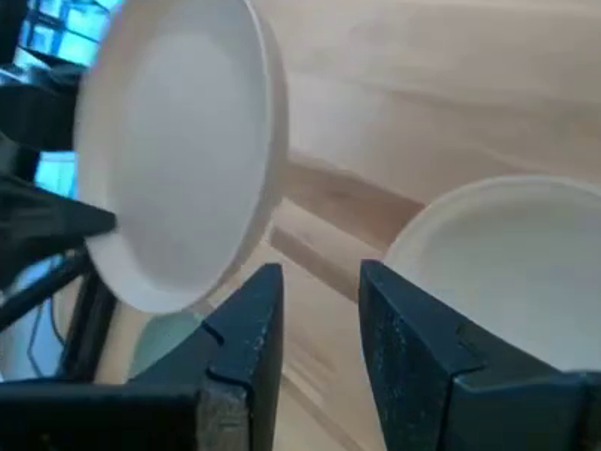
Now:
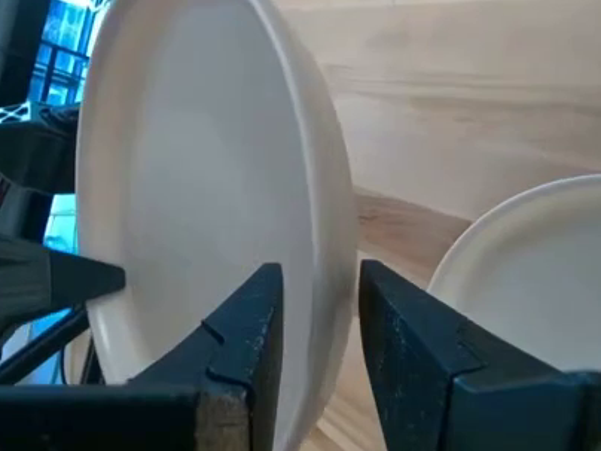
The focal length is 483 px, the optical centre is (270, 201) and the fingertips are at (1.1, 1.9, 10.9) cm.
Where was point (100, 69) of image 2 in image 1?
[104, 55]
